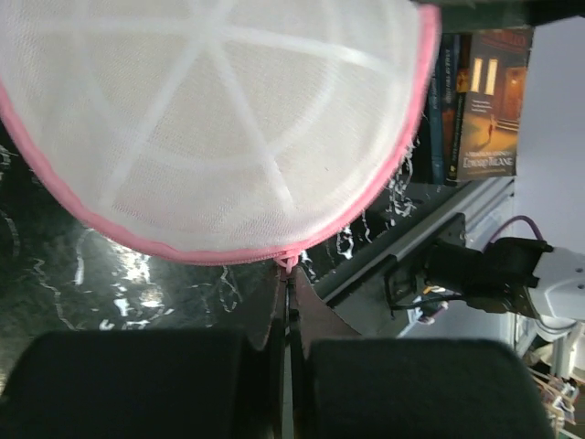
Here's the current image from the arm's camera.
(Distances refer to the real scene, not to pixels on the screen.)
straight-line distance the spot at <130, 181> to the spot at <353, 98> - 80 millimetres
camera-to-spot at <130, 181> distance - 111 millimetres
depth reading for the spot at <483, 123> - 439 millimetres
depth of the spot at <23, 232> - 207 millimetres
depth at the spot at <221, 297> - 304 millimetres
